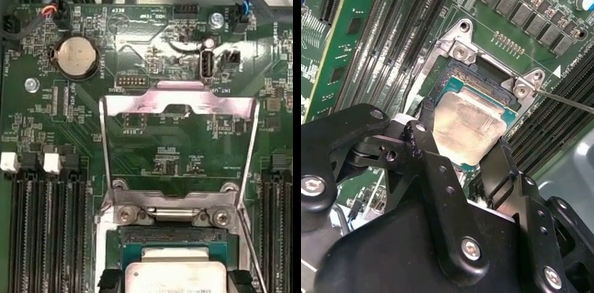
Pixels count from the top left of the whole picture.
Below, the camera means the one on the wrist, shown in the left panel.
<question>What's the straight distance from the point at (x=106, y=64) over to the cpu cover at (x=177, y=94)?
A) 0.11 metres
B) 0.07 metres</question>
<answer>B</answer>
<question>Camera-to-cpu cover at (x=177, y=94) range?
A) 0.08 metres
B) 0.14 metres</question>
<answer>B</answer>
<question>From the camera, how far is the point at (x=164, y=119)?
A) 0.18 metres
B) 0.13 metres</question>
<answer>A</answer>
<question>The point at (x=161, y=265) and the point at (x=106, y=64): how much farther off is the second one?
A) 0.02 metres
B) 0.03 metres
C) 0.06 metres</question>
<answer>B</answer>
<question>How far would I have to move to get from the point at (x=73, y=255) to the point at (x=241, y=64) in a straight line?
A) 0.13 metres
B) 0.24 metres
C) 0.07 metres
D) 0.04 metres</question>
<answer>A</answer>
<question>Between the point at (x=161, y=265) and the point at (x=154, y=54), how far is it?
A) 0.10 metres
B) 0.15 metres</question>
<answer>A</answer>
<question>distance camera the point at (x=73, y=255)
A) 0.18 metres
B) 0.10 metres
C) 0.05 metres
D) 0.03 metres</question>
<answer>A</answer>
